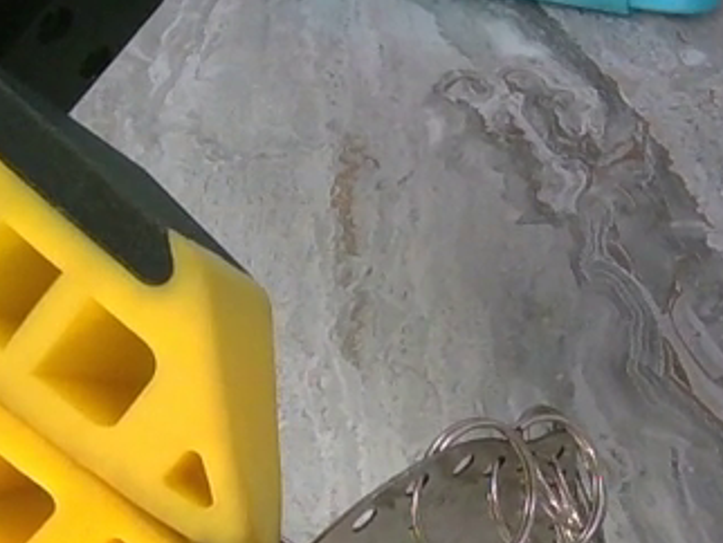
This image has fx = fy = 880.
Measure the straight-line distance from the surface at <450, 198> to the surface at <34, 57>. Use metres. 0.255 metres
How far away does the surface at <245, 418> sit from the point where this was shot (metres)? 0.097 metres
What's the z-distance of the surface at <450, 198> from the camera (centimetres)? 37.2 centimetres
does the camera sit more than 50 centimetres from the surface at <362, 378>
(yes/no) no
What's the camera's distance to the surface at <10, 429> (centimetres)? 8.8 centimetres
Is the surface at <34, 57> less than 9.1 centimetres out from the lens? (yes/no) no
